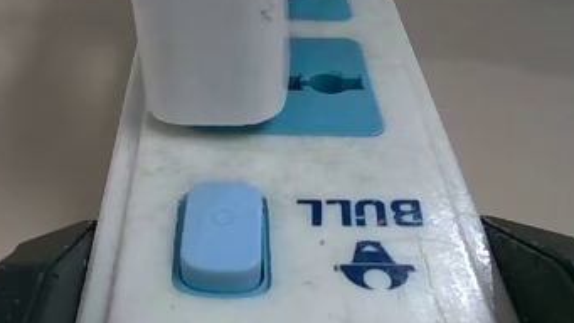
Question: depth of the blue switch at column 223, row 254
Measure in m. Use a full sentence.
Answer: The depth of the blue switch at column 223, row 254 is 0.087 m.

Question: open gripper how much for the blue switch at column 223, row 254? Measure in m. Use a full sentence.
Answer: Side to side, the width of the blue switch at column 223, row 254 is about 0.012 m.

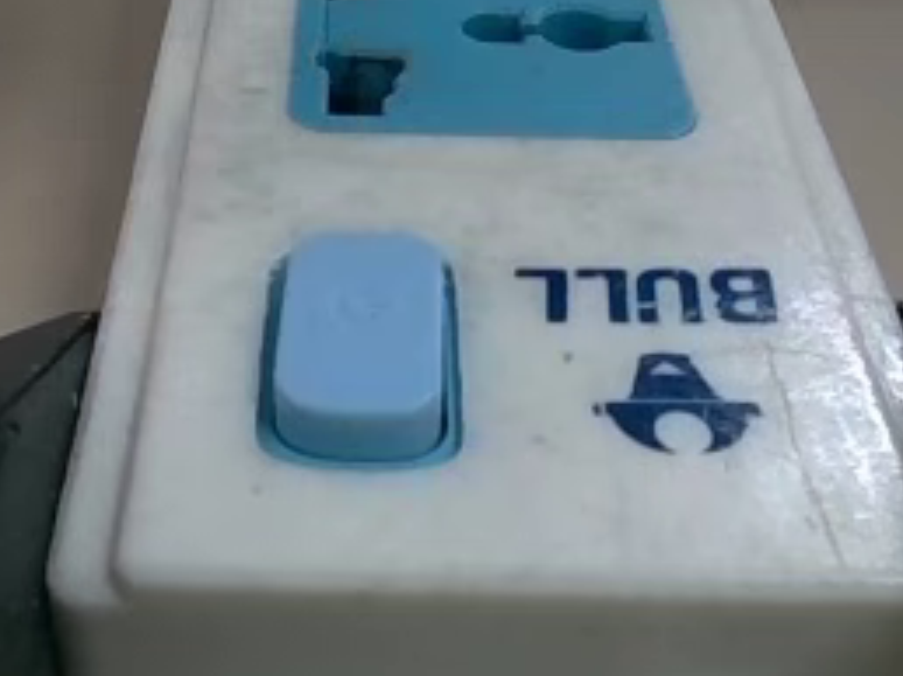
Question: depth of the blue switch at column 362, row 355
Measure in m. Use a full sentence.
Answer: The depth of the blue switch at column 362, row 355 is 0.088 m.

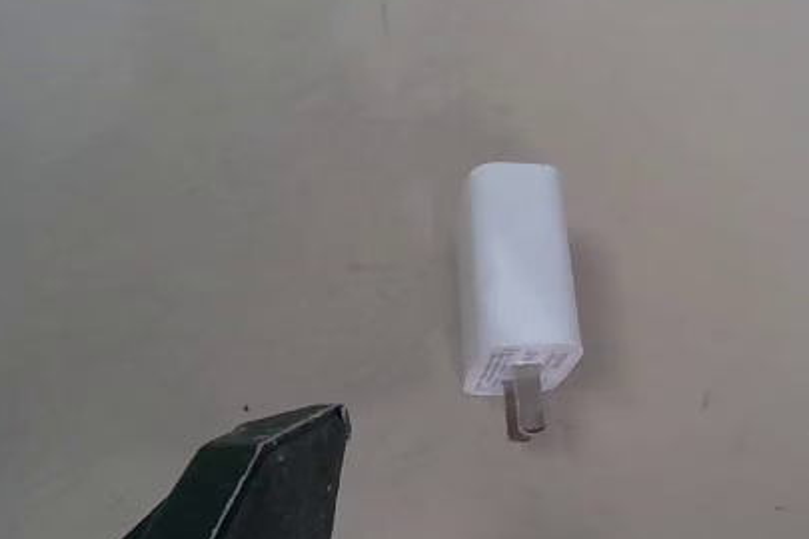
Question: depth of the white charger at column 520, row 316
Measure in m. Use a full sentence.
Answer: The depth of the white charger at column 520, row 316 is 0.165 m.

